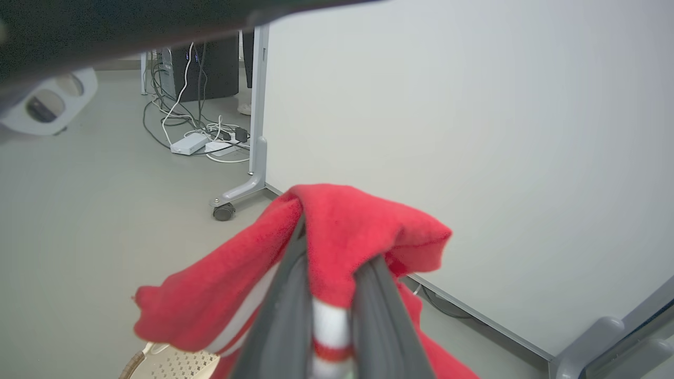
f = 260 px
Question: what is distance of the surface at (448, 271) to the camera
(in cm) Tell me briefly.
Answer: The estimated depth of the surface at (448, 271) from the camera is 61.9 centimetres.

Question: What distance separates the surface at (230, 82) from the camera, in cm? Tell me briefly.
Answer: The z-distance from the camera to the surface at (230, 82) is 190.6 centimetres.

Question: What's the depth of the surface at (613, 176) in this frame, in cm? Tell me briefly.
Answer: The distance between the lens and the surface at (613, 176) is 39.2 centimetres.

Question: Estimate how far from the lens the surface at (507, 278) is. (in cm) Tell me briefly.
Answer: The surface at (507, 278) is at a depth of 54.3 centimetres.

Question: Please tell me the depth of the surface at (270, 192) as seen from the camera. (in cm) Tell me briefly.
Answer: The surface at (270, 192) lies at roughly 100.8 centimetres from the camera.

